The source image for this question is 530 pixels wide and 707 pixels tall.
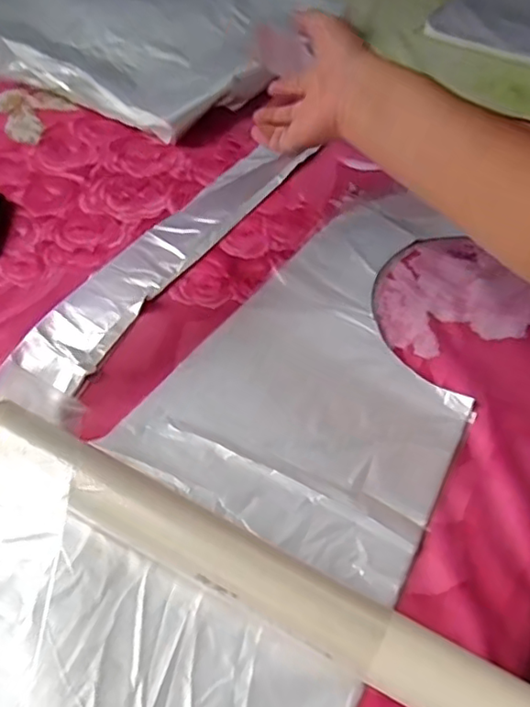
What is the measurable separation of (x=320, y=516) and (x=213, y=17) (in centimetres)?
60.2

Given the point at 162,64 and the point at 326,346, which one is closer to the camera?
the point at 326,346

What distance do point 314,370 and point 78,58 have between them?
46.3cm

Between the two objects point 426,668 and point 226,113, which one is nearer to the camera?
point 426,668

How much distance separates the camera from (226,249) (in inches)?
20.83

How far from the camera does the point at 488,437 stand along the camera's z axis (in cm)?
42.3

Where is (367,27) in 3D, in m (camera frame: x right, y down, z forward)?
(0.124, -0.396, 0.758)

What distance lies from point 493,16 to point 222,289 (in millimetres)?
549

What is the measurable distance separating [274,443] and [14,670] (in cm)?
20.4

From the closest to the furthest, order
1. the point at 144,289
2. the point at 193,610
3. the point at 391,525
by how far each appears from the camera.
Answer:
the point at 193,610 < the point at 391,525 < the point at 144,289

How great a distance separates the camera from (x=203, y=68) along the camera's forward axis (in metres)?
0.66

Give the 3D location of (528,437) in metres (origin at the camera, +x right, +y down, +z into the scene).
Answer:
(0.185, 0.060, 0.428)

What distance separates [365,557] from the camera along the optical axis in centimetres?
36.5

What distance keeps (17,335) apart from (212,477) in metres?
0.20

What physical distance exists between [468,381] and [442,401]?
0.03m

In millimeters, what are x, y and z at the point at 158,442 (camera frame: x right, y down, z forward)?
(-73, 61, 406)

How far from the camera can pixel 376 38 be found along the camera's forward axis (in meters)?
0.76

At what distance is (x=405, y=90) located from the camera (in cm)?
39.3

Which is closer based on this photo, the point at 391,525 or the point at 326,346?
the point at 391,525

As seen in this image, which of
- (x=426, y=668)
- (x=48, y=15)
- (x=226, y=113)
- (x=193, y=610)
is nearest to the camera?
(x=426, y=668)

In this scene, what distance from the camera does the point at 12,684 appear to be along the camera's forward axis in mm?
309

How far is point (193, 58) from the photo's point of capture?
669 millimetres

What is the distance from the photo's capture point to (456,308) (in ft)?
1.65
